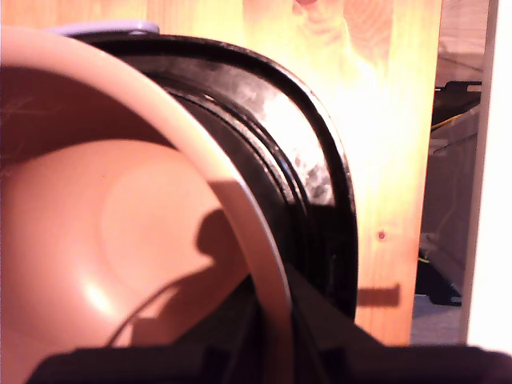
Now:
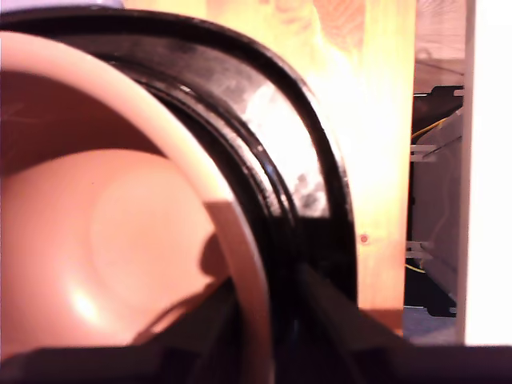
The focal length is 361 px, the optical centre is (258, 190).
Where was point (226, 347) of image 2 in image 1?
on the gripper
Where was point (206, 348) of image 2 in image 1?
on the gripper
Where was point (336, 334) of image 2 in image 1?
on the gripper
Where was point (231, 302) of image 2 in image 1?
on the gripper
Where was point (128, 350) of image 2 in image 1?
on the gripper
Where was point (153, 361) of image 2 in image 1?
on the gripper
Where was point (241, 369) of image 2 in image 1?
on the gripper
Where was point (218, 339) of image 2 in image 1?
on the gripper
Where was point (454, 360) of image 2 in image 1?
on the gripper
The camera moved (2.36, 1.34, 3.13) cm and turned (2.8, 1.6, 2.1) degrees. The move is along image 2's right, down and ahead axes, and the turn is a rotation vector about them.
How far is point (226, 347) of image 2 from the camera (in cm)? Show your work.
Same point in image 1: it moves with the camera, so can't triangulate
Estimated depth ~ 9.7 cm
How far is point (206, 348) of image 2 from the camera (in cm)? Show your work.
Same point in image 1: it moves with the camera, so can't triangulate
Estimated depth ~ 8.0 cm
